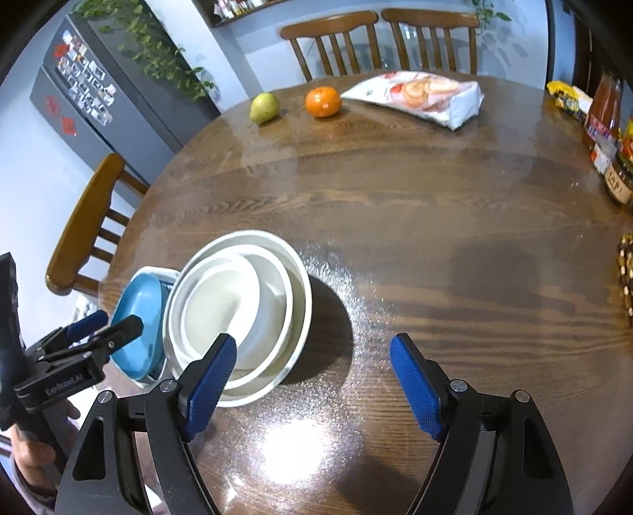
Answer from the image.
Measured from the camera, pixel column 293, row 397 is 184 mm away.
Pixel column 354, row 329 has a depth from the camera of 196 mm.
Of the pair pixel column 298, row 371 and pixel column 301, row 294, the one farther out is pixel column 298, row 371.
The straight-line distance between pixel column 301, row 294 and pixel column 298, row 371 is 75 mm.
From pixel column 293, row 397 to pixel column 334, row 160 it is 278 mm.
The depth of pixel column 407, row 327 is 182 mm.
